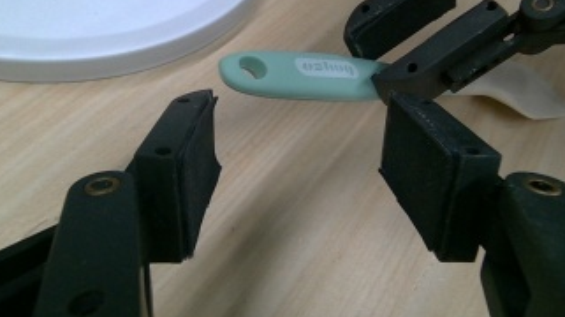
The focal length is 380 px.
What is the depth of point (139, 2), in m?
0.164
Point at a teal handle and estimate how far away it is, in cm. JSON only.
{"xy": [287, 74], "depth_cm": 10.6}
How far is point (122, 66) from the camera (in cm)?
15.0
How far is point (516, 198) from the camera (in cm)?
6.8
